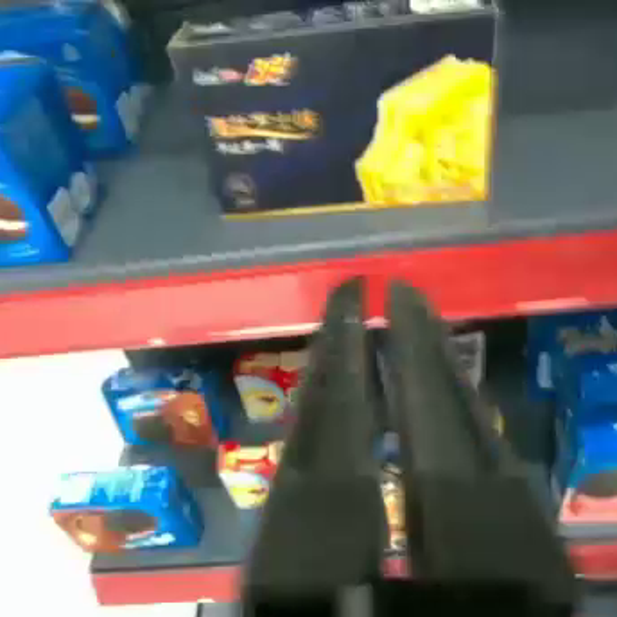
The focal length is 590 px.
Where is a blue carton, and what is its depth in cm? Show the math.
Pixel: (124, 508)
Opposite edges: (53, 513), (196, 503)
Apparent size = √((196 - 53)² + (513 - 503)²) = 143 px
Real size ≈ 13.9 cm
Distance = focal length × real size / apparent size = 590 × 13.9 / 143 = 57.3 cm
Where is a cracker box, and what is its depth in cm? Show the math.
Pixel: (339, 92)
Opposite edges: (201, 117), (494, 95)
Apparent size = √((494 - 201)² + (117 - 95)²) = 294 px
Real size ≈ 11.8 cm
Distance = focal length × real size / apparent size = 590 × 11.8 / 294 = 23.7 cm
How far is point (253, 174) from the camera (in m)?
0.249
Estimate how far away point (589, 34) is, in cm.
46.4
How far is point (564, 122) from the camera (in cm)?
36.2
